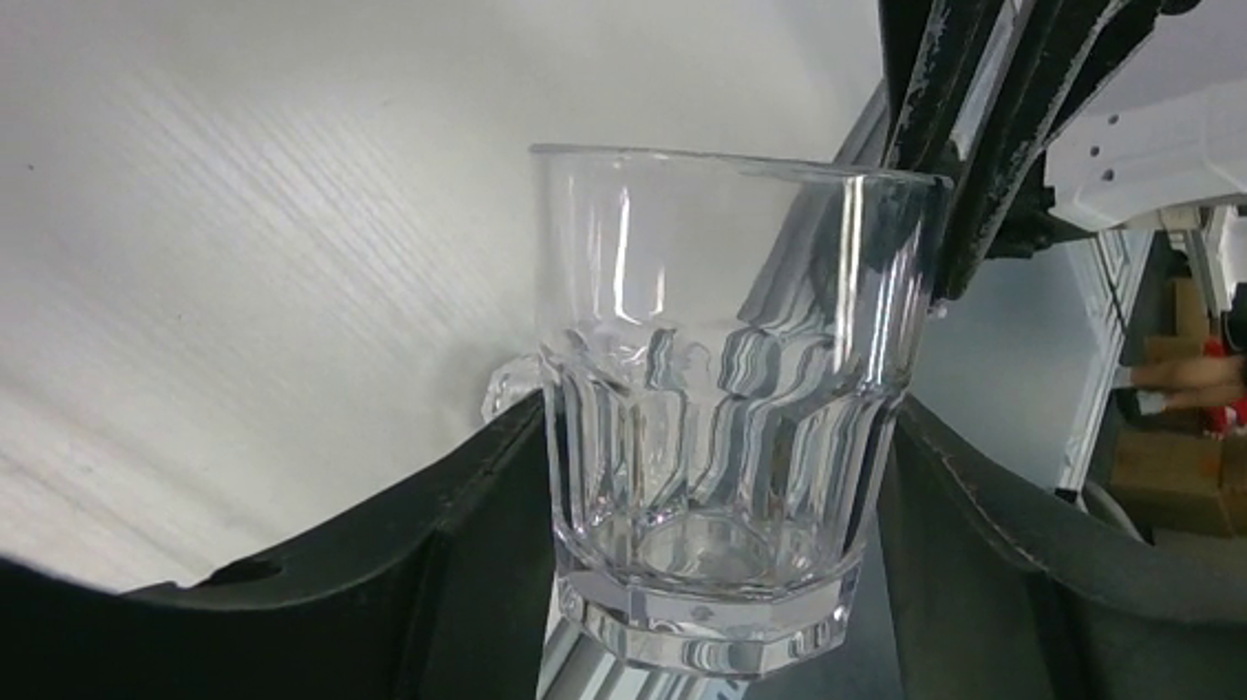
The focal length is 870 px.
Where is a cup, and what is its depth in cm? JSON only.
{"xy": [733, 301], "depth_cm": 10.5}
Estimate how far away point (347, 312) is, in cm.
34.5
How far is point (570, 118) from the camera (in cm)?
43.0
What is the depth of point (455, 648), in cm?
9.0
